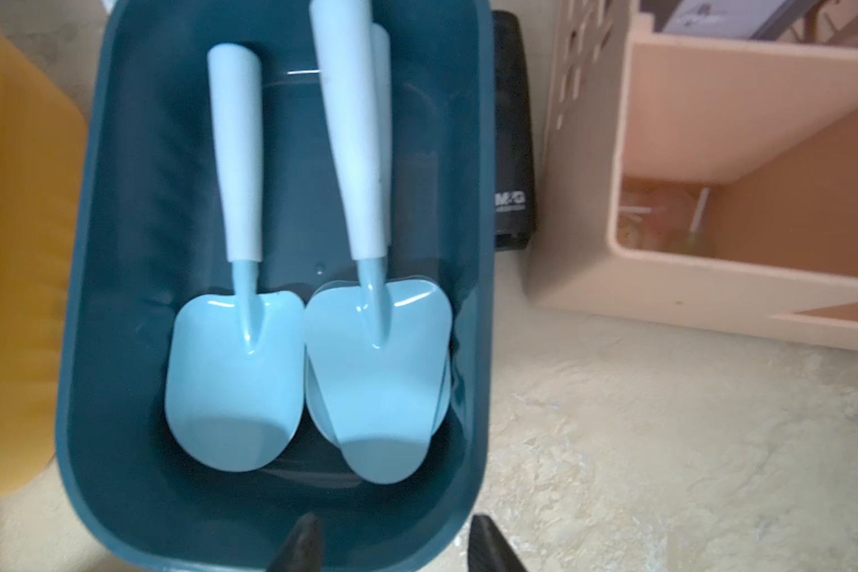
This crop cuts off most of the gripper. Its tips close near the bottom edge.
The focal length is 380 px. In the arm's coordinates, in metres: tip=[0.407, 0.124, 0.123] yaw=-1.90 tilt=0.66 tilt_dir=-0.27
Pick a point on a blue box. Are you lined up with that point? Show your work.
Blue box: at (181, 518)
Going straight down, the gripper lands at: (403, 485)
Gap right in the picture ≈ -0.094 m
Gap up in the picture ≈ -0.011 m
Picture right, in the arm's axes = (cos(yaw), sin(yaw)) = (cos(-1.90), sin(-1.90)) = (-0.323, -0.946)
Picture up, in the arm's axes = (-sin(yaw), cos(yaw)) = (0.946, -0.323)
Move = gap right * picture right + gap up * picture up = -0.094 * (-0.323, -0.946) + (-0.011) * (0.946, -0.323) = (0.020, 0.092) m
Goal = tip + move = (0.407, 0.124) + (0.020, 0.092) = (0.427, 0.216) m
Length of the move = sqrt(0.020^2 + 0.092^2) = 0.094 m
Lined up (within 0.02 m)? 0.094 >= 0.02, so no
